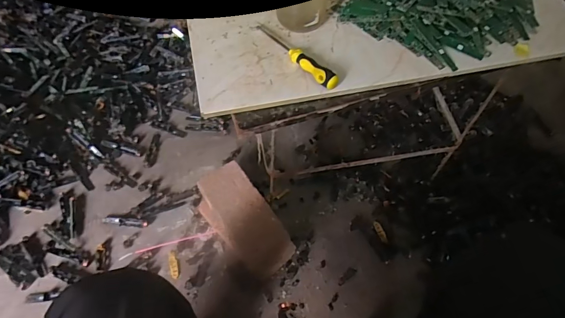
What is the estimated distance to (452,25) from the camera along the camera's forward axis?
1.741 ft

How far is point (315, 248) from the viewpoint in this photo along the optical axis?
0.82 m

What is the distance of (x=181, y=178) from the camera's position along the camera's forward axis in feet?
2.98

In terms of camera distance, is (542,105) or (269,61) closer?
(269,61)

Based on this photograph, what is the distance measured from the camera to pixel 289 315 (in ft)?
1.21

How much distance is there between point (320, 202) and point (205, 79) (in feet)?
1.55

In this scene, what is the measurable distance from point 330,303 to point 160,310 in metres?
0.48

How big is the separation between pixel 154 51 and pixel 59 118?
0.31 meters

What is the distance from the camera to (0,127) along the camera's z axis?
0.81 meters

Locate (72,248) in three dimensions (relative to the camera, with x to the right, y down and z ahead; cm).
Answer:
(-43.8, 18.7, 79.3)

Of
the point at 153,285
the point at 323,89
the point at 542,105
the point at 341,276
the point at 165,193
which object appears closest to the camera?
the point at 153,285

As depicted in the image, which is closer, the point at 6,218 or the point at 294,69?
the point at 294,69

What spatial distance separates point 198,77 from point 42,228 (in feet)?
1.86

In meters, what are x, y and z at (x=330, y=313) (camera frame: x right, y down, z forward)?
(0.095, 0.309, 0.759)

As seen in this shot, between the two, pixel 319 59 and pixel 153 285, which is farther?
pixel 319 59

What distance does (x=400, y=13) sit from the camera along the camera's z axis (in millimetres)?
542

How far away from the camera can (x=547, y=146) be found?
91.6cm

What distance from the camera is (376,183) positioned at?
895 mm

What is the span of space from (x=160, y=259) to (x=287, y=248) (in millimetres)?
271

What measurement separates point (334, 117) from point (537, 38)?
51.1 cm

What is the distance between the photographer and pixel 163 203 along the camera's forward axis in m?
0.87

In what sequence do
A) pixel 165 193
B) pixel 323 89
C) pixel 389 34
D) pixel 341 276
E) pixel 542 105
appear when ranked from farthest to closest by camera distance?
pixel 542 105
pixel 165 193
pixel 341 276
pixel 389 34
pixel 323 89

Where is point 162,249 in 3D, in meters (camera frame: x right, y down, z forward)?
(-0.258, 0.194, 0.817)
